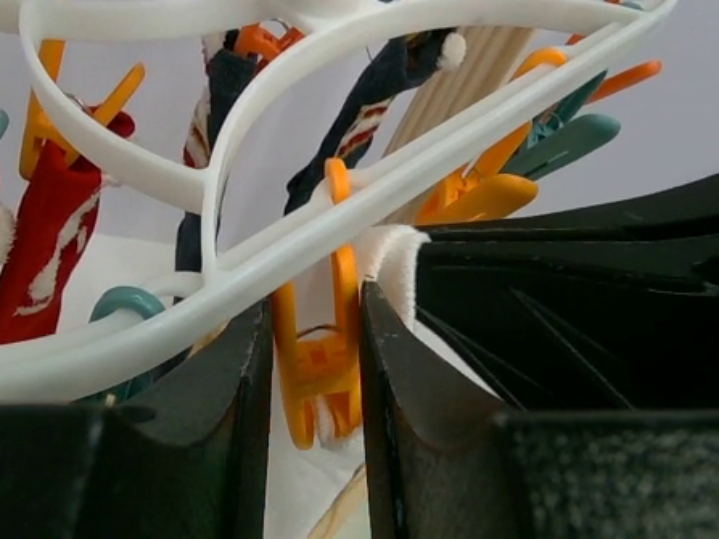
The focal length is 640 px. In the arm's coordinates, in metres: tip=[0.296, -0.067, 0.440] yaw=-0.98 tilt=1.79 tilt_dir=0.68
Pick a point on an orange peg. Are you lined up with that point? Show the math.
Orange peg: pixel (324, 364)
Spot straight below the gripper: (313, 298)
Gap right in the image: about 0.004 m
Gap up in the image: about -0.015 m
Image right, in the arm's axes = (cos(yaw), sin(yaw)) = (cos(-0.98), sin(-0.98)) = (0.557, -0.830)
Image up, in the arm's axes = (-sin(yaw), cos(yaw)) = (0.830, 0.557)
Move = gap right * image right + gap up * image up = 0.004 * (0.557, -0.830) + (-0.015) * (0.830, 0.557) = (-0.010, -0.012) m
New position = tip + move = (0.296, -0.067) + (-0.010, -0.012) = (0.286, -0.079) m
Length of the move = sqrt((-0.010)^2 + (-0.012)^2) = 0.016 m
Lined up (within 0.02 m)? 0.016 < 0.02, so yes
